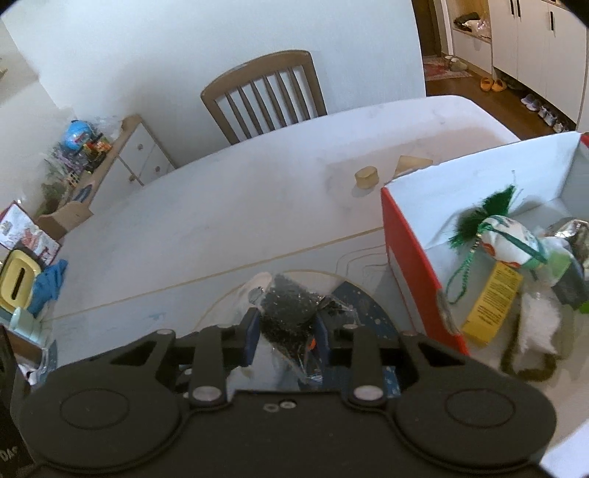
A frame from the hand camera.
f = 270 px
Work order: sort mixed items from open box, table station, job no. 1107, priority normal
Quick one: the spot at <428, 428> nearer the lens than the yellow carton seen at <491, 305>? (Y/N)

Y

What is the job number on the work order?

1107

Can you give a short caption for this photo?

A black gripper reaches over a pale table beside an open box of assorted small items, with a wooden chair behind.

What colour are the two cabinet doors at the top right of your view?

White

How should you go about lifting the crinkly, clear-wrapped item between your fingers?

Close your fingers gently around it and lift slowly, so the wrapping doesn't tear or slip.

